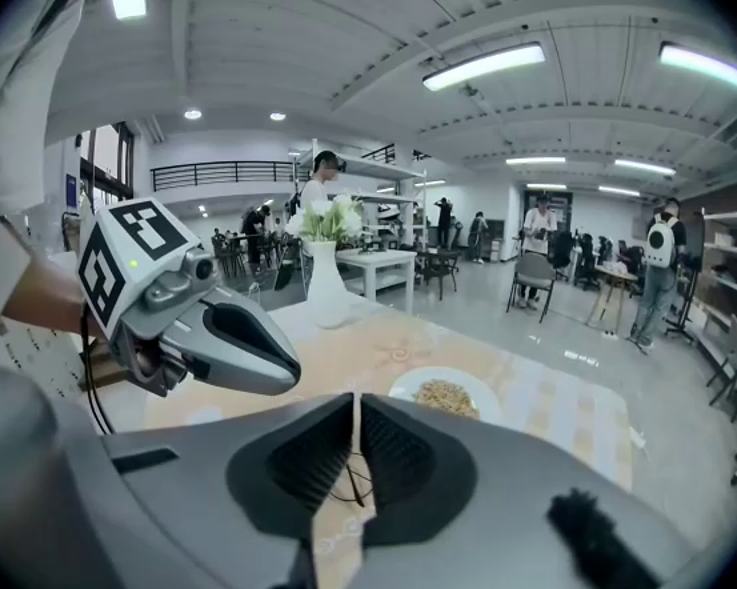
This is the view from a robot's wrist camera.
Q: Is the point at (491, 379) in excess of 0.12 m from the lens? Answer yes or no.
A: yes
Q: Is the point at (325, 109) in excess of 4.5 m from the lens? Answer yes or no.
A: no
Q: Is the point at (512, 248) in excess of 10 m from the lens? Answer yes or no.
A: no
Q: Is the point at (351, 123) in excess of 1.2 m from the lens? Answer yes or no.
A: yes
Q: Is the point at (352, 279) in excess of 5 m from the lens? Answer yes or no.
A: no
Q: Is the point at (200, 356) in excess of 0.05 m from the lens? Answer yes or no.
A: yes
Q: Find the distance between the point at (548, 308) and the camera. Answer in a sentence.
A: It's 2.24 m away.
Q: Distance between the point at (548, 308) and the point at (352, 279) please
Answer in a sentence.
A: I'd say 3.03 m.
